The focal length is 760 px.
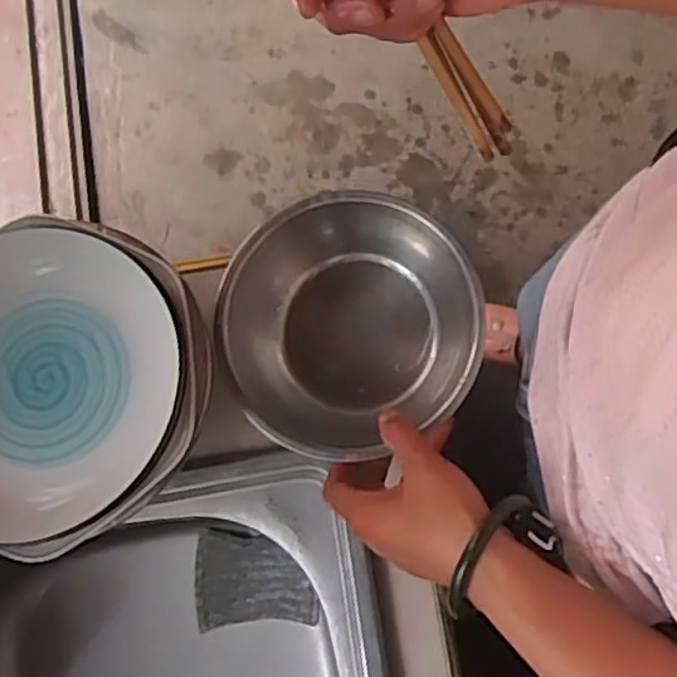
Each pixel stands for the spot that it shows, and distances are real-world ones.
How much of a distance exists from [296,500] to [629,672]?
25.7cm

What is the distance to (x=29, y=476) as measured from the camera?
18.71 inches

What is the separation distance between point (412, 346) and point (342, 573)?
16.1 cm

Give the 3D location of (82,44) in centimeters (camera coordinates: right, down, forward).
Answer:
(-53.1, -61.6, 160.0)

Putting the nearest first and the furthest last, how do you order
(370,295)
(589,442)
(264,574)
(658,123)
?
(589,442)
(370,295)
(264,574)
(658,123)

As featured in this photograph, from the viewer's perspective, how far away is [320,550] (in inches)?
21.90

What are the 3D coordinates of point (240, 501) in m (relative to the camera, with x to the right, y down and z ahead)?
(-0.066, 0.113, 0.564)

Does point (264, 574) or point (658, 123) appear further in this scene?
point (658, 123)

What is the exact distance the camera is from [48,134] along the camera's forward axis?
1576 mm

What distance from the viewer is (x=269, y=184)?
61.27 inches

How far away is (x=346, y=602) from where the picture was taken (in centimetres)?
54.3

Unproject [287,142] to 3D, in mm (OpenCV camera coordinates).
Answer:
(-98, -386, 1483)

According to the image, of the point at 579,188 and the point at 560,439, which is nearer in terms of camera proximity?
the point at 560,439

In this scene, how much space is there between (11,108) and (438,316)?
4.448 feet

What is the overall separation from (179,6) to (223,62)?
18.0 cm

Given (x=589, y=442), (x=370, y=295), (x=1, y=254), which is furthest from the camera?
(x=370, y=295)

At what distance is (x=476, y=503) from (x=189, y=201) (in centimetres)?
129.2

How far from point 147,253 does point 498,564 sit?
0.27 meters

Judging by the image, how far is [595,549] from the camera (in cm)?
42.0

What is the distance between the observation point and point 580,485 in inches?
16.43

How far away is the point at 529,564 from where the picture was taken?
0.41m

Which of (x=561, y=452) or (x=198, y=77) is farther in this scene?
(x=198, y=77)

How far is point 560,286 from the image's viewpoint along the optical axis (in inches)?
18.83
